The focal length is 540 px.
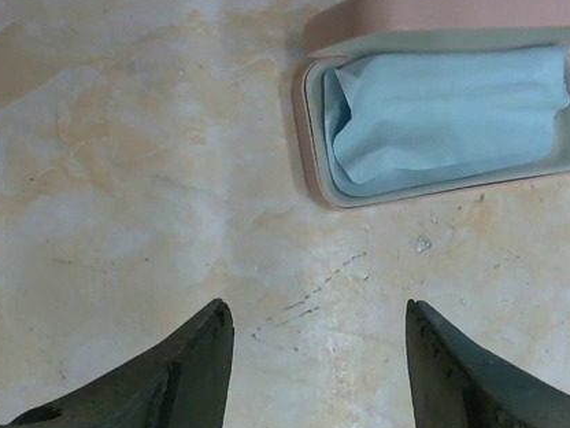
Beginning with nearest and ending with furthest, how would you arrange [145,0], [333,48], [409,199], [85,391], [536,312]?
1. [85,391]
2. [333,48]
3. [145,0]
4. [409,199]
5. [536,312]

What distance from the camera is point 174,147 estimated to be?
0.773ft

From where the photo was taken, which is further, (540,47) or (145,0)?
(540,47)

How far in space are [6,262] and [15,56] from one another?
0.081 m

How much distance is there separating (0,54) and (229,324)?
15.2 centimetres

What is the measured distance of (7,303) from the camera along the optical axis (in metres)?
0.212

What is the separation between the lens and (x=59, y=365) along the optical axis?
0.216 meters

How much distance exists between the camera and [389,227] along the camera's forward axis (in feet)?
0.867

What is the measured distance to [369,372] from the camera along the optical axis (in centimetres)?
25.6

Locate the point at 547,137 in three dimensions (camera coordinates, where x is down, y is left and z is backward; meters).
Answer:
(-0.042, -0.146, -0.292)

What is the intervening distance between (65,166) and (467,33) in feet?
0.542

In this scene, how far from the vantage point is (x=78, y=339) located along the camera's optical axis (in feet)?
0.719

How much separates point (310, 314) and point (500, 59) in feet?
0.513

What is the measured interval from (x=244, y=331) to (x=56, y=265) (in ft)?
0.271

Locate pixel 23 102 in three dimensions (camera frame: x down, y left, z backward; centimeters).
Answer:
(-4.4, 10.3, -21.9)

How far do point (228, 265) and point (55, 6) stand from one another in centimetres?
12.7

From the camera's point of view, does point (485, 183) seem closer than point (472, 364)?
No

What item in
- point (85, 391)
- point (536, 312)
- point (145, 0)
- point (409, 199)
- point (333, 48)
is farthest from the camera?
point (536, 312)

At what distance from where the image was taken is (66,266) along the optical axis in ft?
0.720

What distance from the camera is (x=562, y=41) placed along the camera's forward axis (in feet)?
0.834

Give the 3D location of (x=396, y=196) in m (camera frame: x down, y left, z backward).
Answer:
(-0.008, -0.053, -0.254)

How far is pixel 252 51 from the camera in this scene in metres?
0.249

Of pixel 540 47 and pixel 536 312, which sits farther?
pixel 536 312
